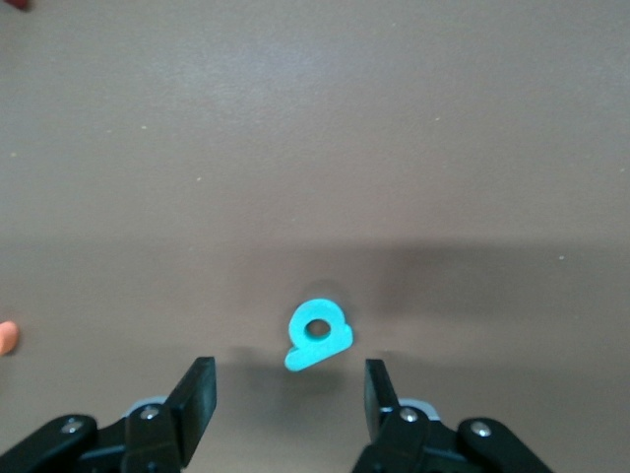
estimated depth of pixel column 369, row 269 (cm): 16.5
camera range to pixel column 35, row 415 (cm): 19.6
pixel column 372, row 377 range from camera (cm): 13.6
sensor-to-pixel column 223, row 88 distance (cm): 15.9
depth reading for pixel column 332, row 181 (cm): 16.0
pixel column 55, row 180 range from camera (cm): 17.3
pixel column 106, row 243 z distance from camera (cm): 17.6
3D dist pixel column 369, row 269 to pixel column 223, row 88 (cm): 9.8
